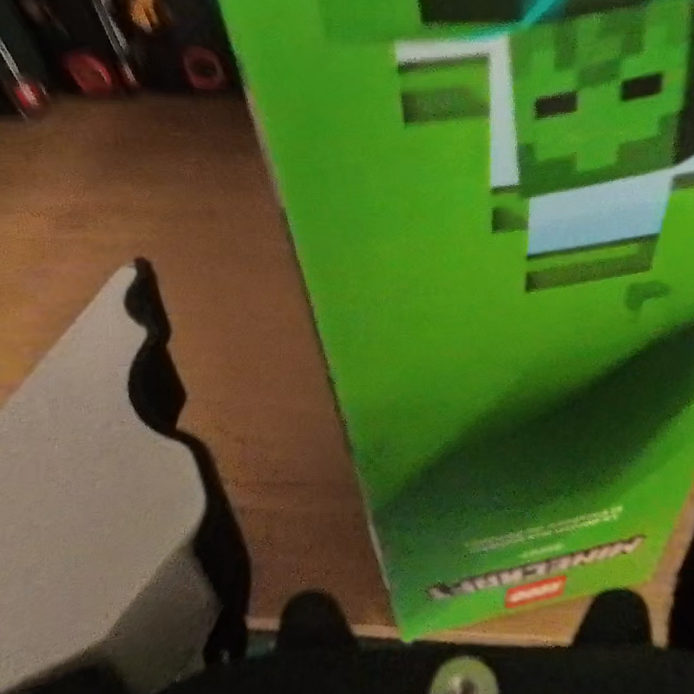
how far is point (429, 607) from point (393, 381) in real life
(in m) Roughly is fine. 0.11m
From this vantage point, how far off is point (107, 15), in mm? 494mm
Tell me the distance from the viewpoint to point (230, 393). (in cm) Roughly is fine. 30cm
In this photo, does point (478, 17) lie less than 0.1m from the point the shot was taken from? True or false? true
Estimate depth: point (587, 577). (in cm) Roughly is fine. 19cm
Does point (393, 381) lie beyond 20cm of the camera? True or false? false
